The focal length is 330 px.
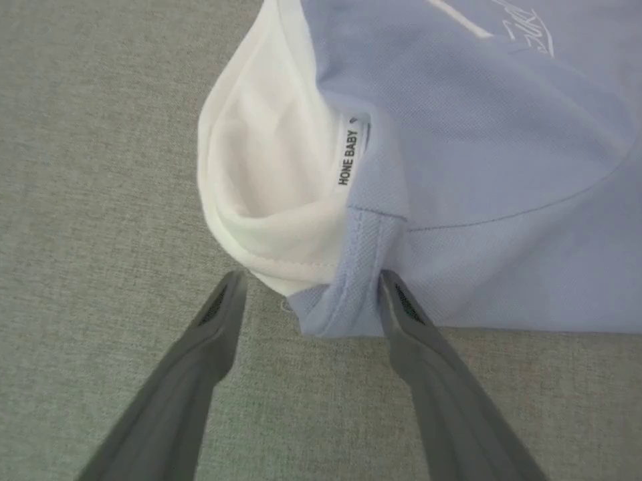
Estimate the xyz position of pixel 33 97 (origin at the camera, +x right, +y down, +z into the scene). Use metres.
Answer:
(-0.134, -0.067, 0.148)

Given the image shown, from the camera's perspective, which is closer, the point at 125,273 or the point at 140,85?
the point at 125,273

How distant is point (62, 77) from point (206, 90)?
0.070 m

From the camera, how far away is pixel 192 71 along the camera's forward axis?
0.160 metres

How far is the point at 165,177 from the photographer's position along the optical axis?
0.138m

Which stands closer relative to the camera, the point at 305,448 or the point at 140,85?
the point at 305,448

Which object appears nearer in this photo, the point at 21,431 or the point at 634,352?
the point at 21,431

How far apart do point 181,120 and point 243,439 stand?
0.438ft

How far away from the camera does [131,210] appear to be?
13.3cm

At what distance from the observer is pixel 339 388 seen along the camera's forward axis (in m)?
0.124

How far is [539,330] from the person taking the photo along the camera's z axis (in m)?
0.137

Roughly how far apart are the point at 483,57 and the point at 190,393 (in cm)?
15.2

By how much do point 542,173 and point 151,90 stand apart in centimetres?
17.9

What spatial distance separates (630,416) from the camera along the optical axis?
0.438ft

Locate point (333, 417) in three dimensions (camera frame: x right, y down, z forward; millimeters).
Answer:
(4, 65, 122)

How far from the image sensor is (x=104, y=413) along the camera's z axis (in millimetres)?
116

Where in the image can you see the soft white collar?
(259, 173)

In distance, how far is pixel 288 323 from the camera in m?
0.127
